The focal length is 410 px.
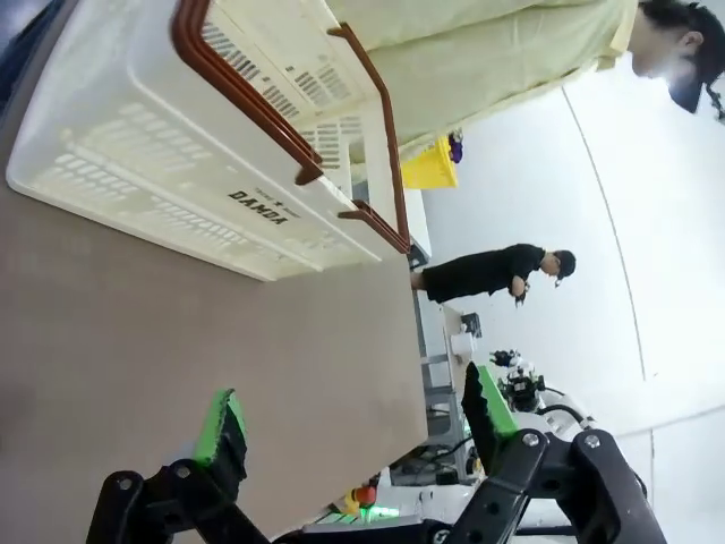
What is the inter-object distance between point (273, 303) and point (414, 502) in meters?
0.749

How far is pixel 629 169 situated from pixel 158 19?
16.766ft

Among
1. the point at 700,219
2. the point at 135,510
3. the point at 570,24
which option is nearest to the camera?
the point at 135,510

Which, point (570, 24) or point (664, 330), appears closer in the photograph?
point (570, 24)

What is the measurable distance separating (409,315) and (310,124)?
29.55 inches

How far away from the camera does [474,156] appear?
480.7 centimetres

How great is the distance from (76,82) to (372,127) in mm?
402

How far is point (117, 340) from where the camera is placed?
316 mm

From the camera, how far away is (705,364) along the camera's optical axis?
3322mm

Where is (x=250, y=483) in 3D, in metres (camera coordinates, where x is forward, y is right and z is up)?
(0.435, -0.133, -0.244)

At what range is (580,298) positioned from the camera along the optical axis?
4078mm

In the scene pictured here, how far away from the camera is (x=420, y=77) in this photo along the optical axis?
2.345 ft

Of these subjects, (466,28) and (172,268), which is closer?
(172,268)

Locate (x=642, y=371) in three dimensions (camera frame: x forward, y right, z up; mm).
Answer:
(3649, 3048, -1005)

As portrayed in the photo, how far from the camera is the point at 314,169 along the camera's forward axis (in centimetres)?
27.9

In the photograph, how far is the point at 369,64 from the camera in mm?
485

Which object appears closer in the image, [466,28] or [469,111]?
[466,28]

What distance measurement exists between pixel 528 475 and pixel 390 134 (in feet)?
1.641

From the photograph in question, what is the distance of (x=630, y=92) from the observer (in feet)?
13.131

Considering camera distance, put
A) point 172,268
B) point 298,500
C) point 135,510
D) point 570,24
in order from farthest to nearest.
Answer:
1. point 570,24
2. point 298,500
3. point 172,268
4. point 135,510

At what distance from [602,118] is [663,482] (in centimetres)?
433.7

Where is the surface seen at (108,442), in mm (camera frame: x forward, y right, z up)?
(281, -215, -139)

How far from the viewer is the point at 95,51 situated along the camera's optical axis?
19.4 centimetres
